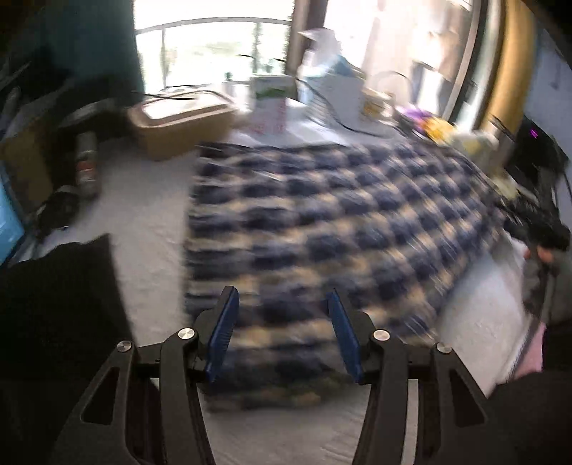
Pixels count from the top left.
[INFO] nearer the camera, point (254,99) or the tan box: The tan box
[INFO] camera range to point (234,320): 10 centimetres
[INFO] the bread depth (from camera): Not in frame
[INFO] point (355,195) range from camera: 23 centimetres
